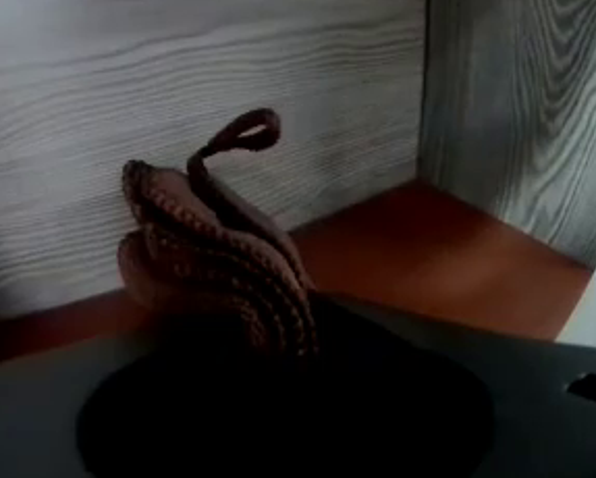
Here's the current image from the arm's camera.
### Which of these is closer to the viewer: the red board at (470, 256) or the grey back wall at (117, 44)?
the grey back wall

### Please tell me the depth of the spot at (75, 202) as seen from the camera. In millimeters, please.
118 millimeters

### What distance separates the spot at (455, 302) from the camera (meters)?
0.145 meters

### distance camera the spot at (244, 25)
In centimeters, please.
11.1 centimeters

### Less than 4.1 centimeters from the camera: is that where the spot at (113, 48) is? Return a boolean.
false

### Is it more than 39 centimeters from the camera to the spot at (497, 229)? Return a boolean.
false

